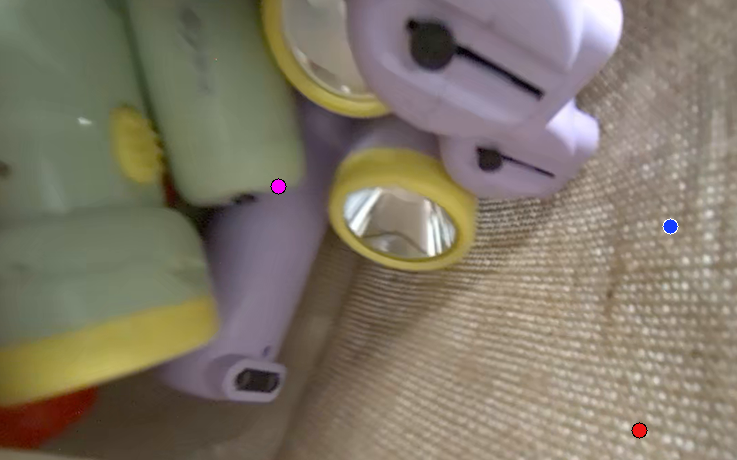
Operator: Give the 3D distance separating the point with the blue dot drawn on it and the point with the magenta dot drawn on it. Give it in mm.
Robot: 92
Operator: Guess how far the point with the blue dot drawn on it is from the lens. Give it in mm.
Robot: 71
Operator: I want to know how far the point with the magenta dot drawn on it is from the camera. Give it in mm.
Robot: 127
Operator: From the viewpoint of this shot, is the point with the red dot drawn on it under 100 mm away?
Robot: yes
